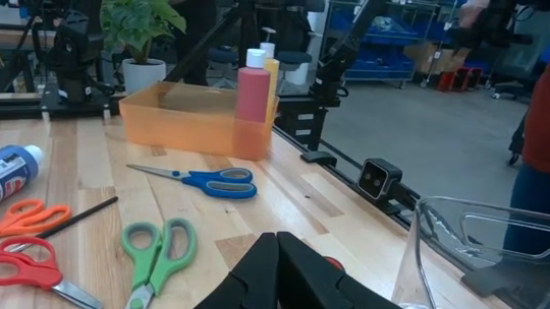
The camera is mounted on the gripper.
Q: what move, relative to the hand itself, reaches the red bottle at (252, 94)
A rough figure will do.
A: Left by 0 inches / up by 1 inch / forward by 16 inches
